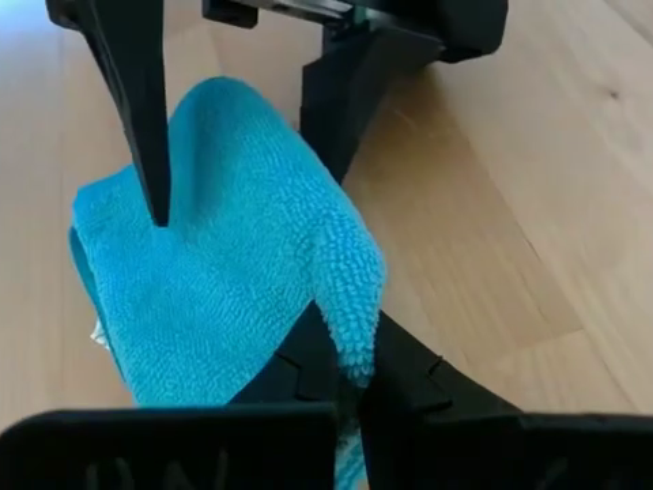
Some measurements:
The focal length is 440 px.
which farther the spot at pixel (448, 56) or the spot at pixel (12, 115) ... the spot at pixel (12, 115)
which farther the spot at pixel (397, 189) or the spot at pixel (185, 345) ... the spot at pixel (397, 189)
which farther the spot at pixel (204, 251) or the spot at pixel (376, 139) ... the spot at pixel (376, 139)
Euclidean distance the spot at pixel (376, 139) to the spot at pixel (185, 345) ... 12.0 centimeters
the spot at pixel (65, 306) depth value ... 18.2 centimeters
the spot at pixel (448, 56) to the spot at pixel (12, 115) dist ... 24.1 centimeters
